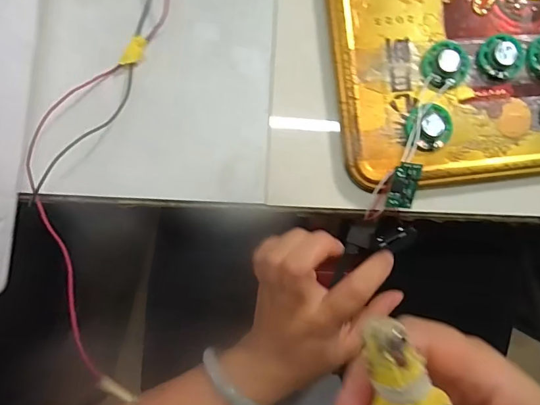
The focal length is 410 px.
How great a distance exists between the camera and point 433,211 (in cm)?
25.5

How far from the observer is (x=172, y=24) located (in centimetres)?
25.8

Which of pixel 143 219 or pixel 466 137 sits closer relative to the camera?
pixel 466 137

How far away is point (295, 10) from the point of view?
0.258m

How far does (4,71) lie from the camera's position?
237 mm

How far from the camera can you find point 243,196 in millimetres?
259

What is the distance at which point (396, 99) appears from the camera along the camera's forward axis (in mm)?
238

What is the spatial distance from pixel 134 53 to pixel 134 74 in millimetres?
13

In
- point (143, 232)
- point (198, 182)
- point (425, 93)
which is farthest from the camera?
point (143, 232)

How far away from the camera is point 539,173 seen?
0.790 feet

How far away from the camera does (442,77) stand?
231 mm

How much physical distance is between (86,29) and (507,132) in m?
0.261

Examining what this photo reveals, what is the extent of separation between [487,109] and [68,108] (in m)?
0.243

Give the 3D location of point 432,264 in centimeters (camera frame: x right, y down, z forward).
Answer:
(24.1, 9.1, 58.0)

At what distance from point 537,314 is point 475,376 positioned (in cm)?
64.7

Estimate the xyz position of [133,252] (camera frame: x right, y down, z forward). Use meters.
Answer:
(-0.176, 0.067, 0.605)

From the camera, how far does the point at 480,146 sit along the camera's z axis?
0.777ft

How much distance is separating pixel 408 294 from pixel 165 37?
0.492m

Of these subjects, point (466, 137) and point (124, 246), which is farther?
point (124, 246)

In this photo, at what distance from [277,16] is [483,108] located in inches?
5.51

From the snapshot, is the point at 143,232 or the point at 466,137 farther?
the point at 143,232

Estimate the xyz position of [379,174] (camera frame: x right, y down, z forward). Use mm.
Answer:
(67, -17, 242)

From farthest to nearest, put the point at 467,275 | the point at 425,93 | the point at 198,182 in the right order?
the point at 467,275 → the point at 198,182 → the point at 425,93
